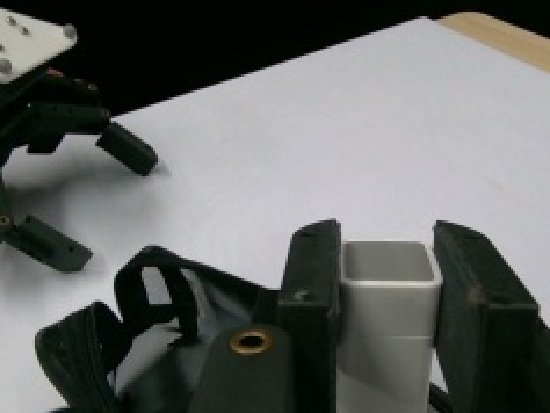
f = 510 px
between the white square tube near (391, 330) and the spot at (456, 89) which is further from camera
The spot at (456, 89).
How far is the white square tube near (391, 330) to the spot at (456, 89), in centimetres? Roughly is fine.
36 cm.
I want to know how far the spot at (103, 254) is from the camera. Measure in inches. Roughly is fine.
13 in.
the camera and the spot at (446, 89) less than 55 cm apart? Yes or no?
Yes.
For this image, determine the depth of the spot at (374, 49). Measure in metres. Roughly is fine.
0.48 m.
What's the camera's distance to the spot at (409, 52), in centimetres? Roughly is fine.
47 cm.
